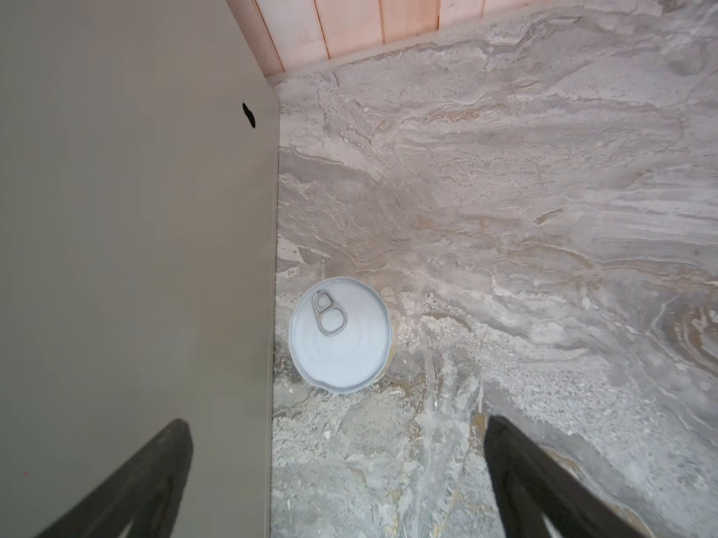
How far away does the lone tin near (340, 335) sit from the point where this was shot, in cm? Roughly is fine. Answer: I'd say 21 cm.
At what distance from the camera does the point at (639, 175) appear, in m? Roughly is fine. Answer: 0.27 m, roughly.
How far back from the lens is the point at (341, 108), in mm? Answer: Depth: 342 mm.
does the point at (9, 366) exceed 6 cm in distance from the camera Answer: Yes.
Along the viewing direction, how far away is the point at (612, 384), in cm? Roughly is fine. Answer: About 23 cm from the camera.
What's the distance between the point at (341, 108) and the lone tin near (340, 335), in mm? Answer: Roughly 253 mm.
